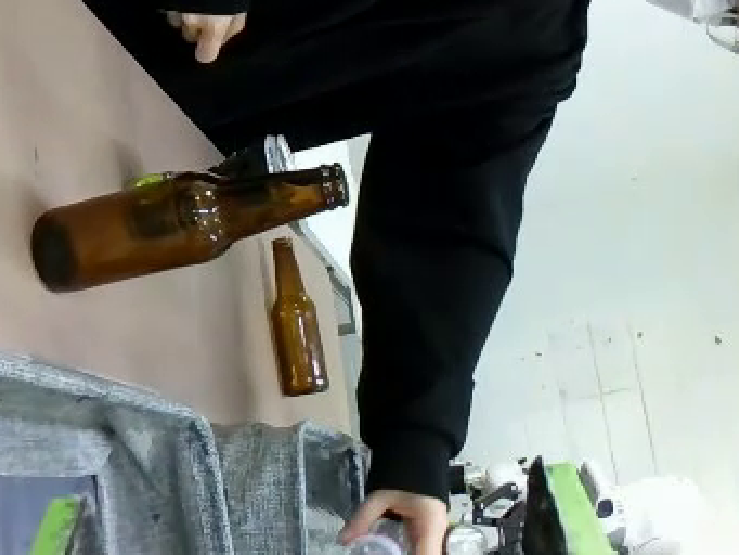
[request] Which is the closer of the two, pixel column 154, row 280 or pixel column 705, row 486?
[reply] pixel column 154, row 280
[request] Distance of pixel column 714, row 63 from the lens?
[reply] 2.91 m
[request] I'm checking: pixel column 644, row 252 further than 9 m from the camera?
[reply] no
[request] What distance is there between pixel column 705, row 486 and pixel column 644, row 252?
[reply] 1.22 m
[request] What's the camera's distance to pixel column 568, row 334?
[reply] 3.94 m
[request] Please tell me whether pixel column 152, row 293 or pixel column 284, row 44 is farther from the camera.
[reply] pixel column 284, row 44
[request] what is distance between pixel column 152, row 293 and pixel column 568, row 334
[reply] 3.55 m
